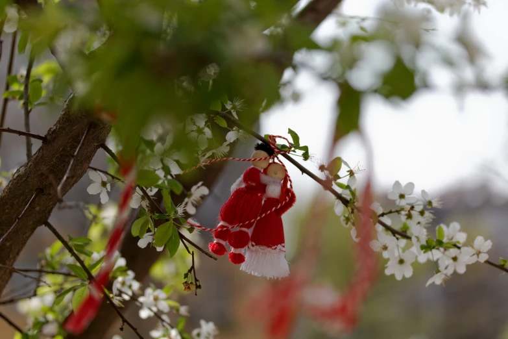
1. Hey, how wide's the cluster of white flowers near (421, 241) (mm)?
Roughly 64 millimetres.
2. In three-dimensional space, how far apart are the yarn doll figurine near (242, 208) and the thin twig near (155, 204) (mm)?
Roughly 57 millimetres.
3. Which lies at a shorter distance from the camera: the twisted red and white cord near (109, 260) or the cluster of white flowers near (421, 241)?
The twisted red and white cord.
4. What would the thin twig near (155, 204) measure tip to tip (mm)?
Roughly 106 millimetres.
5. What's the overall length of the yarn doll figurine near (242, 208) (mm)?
Roughly 79 millimetres.
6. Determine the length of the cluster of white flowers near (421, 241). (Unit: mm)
Roughly 116 millimetres.
